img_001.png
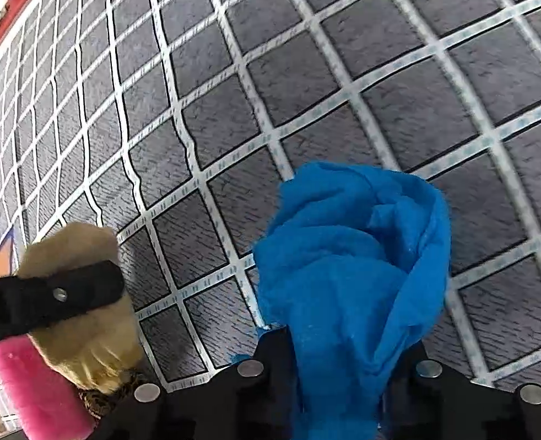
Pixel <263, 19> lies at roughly sixteen centimetres from the camera.
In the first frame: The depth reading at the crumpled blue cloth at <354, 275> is eight centimetres.
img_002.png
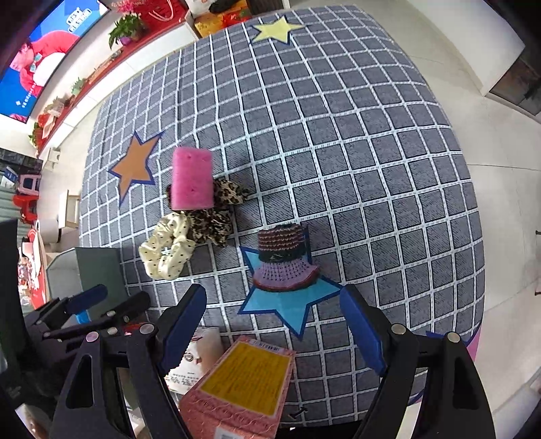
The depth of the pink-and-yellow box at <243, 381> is sixteen centimetres.
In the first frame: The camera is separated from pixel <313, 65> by fifteen centimetres.
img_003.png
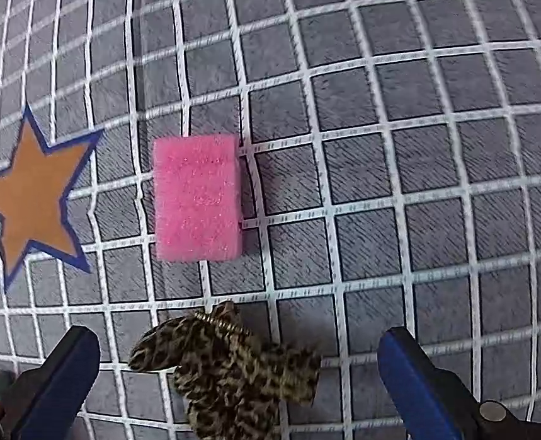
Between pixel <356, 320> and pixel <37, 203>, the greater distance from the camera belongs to pixel <37, 203>.
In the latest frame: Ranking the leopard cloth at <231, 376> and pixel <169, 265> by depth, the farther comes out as pixel <169, 265>.
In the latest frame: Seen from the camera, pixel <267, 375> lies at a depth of eighteen centimetres.
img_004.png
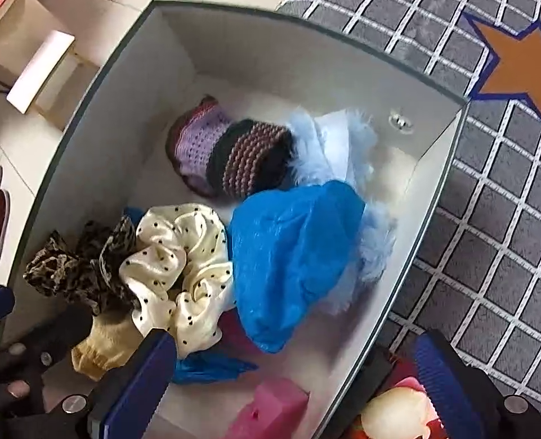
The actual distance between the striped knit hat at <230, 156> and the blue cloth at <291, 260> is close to eight centimetres.
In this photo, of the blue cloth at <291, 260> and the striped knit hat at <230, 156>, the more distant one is the striped knit hat.
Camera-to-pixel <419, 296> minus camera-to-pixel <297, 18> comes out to six centimetres.
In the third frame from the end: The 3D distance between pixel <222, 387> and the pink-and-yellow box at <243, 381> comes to two centimetres.
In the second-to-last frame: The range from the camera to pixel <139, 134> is twenty-four centimetres.
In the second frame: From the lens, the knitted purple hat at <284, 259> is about twenty centimetres away.
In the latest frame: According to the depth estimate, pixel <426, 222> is fifteen centimetres from the camera.
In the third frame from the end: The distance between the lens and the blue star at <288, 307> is twenty-four centimetres.
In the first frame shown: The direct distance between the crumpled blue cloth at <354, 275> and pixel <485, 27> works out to thirteen centimetres.
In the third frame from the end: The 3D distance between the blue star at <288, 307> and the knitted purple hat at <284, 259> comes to eight centimetres.
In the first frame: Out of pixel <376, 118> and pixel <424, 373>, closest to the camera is pixel <424, 373>.
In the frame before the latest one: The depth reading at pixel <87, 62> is twenty-six centimetres.
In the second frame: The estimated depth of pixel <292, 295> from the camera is twenty-four centimetres.
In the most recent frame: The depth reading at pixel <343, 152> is twenty-one centimetres.
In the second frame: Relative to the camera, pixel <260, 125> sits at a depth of twenty-six centimetres.
